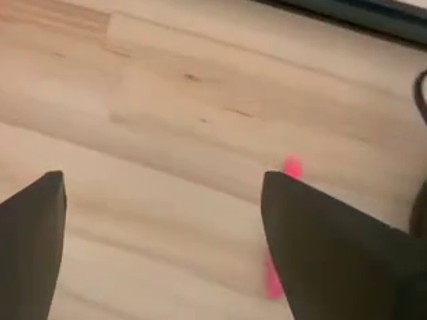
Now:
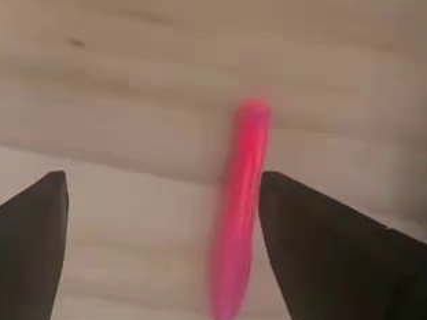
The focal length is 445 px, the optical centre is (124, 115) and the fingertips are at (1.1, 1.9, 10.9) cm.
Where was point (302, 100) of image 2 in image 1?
[320, 163]
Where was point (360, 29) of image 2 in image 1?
[349, 129]
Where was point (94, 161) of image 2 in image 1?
[206, 185]
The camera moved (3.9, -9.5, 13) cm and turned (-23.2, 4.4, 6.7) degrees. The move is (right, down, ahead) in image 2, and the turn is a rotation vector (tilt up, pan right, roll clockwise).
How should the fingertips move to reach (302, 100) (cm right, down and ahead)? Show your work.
In image 1: (320, 163)
Lens distortion: small
With the camera's turn undone = (320, 163) rotated by (23.2, -4.4, -6.7) degrees = (282, -42)
Parallax in y = -42 - 100 = -142 px
Pixels from centre = -42 - 115 = -157 px
Depth = (focal length × move down - pixels from centre × move ahead) / parallax = (445 × (-9.5) - (-157) × 13) / (-142) = (-4227.5 - (-2041)) / (-142) = -2186.5 / (-142) = 15.4 cm
Right of the camera = (x - centre x) × depth / focal length = (302 - 124) × 15.4 / 445 = 6.2 cm
Down from the camera = (y - centre y) × depth / focal length = (100 - 115) × 15.4 / 445 = -0.5 cm
From the fingertips = (right, down, depth) - fingertips = (6.2, -0.5, 15.4) - (1.1, 1.9, 10.9) = (5.1, -2.4, 4.5) cm
Between the fingers? no
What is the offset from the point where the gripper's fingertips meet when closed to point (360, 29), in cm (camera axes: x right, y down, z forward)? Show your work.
In image 1: (349, 129)
Lens distortion: small
With the camera's turn undone = (349, 129) rotated by (23.2, -4.4, -6.7) degrees = (313, -83)
Parallax in y = -83 - 29 = -112 px
Pixels from centre = -83 - 115 = -198 px
Depth = (focal length × move down - pixels from centre × move ahead) / parallax = (445 × (-9.5) - (-198) × 13) / (-112) = (-4227.5 - (-2574)) / (-112) = -1653.5 / (-112) = 14.8 cm
Right of the camera = (x - centre x) × depth / focal length = (360 - 124) × 14.8 / 445 = 7.8 cm
Down from the camera = (y - centre y) × depth / focal length = (29 - 115) × 14.8 / 445 = -2.9 cm
From the fingertips = (right, down, depth) - fingertips = (7.8, -2.9, 14.8) - (1.1, 1.9, 10.9) = (6.7, -4.8, 3.9) cm
Between the fingers? no
